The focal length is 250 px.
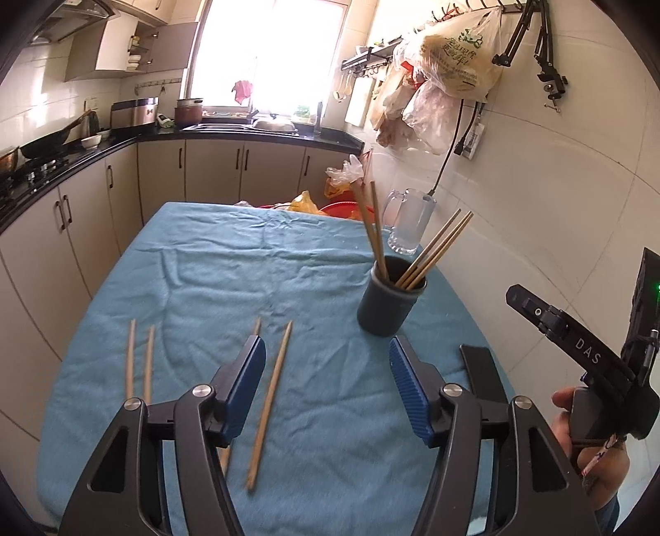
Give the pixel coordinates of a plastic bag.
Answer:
[458,54]

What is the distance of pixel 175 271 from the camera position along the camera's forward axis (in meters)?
0.374

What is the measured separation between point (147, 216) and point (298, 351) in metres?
1.679

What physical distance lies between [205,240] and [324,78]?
181.3cm

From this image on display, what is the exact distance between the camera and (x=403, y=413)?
10.77 inches

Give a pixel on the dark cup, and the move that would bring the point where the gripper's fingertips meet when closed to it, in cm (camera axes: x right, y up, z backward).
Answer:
(390, 301), offset (8.4, -0.1, -20.2)

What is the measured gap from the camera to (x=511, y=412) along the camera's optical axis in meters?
0.061

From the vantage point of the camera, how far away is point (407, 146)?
92.5 cm

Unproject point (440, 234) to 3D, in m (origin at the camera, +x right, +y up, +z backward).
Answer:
(0.169, 0.060, -0.353)

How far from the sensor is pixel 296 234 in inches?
21.98

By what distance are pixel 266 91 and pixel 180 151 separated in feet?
2.799

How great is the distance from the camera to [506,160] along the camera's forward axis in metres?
0.471

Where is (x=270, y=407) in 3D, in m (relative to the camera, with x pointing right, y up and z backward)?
(-0.063, -0.147, -0.247)

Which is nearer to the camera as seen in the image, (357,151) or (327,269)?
(327,269)

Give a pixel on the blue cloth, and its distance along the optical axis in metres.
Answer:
(198, 280), 0.373 metres

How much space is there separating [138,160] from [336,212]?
4.274 feet

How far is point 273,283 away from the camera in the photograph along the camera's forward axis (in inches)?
16.29

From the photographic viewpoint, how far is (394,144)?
103.1cm

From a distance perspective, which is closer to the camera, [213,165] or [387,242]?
[387,242]

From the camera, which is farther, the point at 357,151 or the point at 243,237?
the point at 357,151
